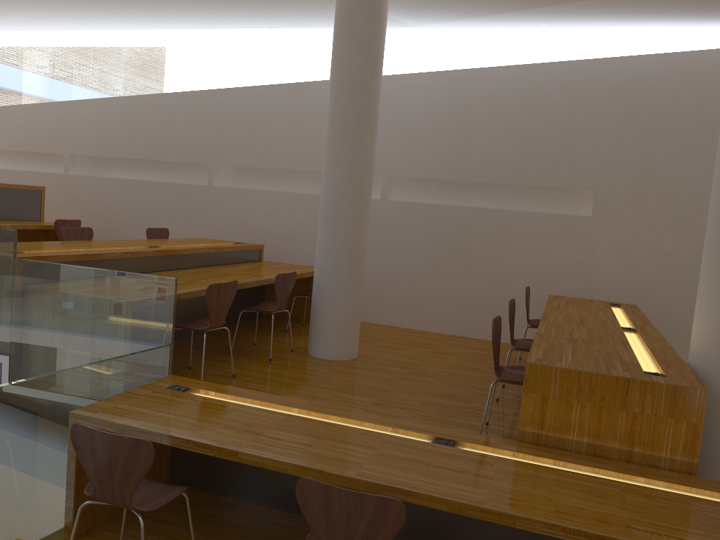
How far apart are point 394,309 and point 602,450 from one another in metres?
4.16

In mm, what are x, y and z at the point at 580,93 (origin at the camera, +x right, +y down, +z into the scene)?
(2174, -1737, 6150)

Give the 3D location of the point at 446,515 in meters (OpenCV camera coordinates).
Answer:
(0.42, 1.18, 3.01)

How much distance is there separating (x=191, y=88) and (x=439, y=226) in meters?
3.57

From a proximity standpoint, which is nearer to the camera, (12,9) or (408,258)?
(408,258)

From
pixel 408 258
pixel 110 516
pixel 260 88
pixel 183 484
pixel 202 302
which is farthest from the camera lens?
pixel 260 88

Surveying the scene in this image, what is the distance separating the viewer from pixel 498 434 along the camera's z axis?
12.1 feet

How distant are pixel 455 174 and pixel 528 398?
4031 mm

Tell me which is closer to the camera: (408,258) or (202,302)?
(202,302)

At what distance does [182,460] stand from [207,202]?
15.1ft

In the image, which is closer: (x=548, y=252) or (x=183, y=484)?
(x=183, y=484)

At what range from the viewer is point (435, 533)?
3.03 m

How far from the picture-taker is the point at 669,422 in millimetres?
2717

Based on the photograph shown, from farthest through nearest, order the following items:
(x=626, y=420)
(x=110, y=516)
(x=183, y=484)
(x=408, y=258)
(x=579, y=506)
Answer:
(x=408, y=258) > (x=183, y=484) > (x=110, y=516) > (x=626, y=420) > (x=579, y=506)

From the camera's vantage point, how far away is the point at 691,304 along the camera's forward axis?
5946 mm

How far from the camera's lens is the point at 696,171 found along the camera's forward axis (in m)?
5.86

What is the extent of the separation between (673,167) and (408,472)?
4784mm

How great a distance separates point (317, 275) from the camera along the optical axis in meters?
5.15

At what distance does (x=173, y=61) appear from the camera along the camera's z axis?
7748mm

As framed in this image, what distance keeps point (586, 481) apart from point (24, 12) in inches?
321

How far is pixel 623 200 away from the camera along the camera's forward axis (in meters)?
6.08

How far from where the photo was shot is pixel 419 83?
6656 mm

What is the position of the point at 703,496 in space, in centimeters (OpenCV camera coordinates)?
(139, 92, 252)
